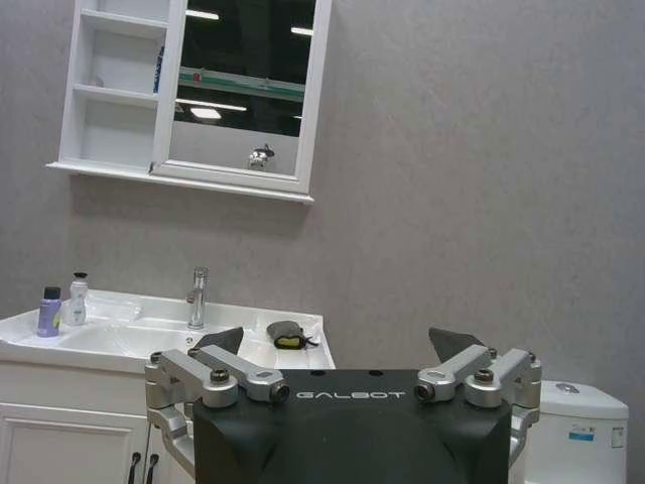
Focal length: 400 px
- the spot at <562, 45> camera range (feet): 4.3
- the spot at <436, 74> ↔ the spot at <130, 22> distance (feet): 3.1
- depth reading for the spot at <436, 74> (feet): 4.2
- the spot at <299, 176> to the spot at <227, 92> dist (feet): 1.1
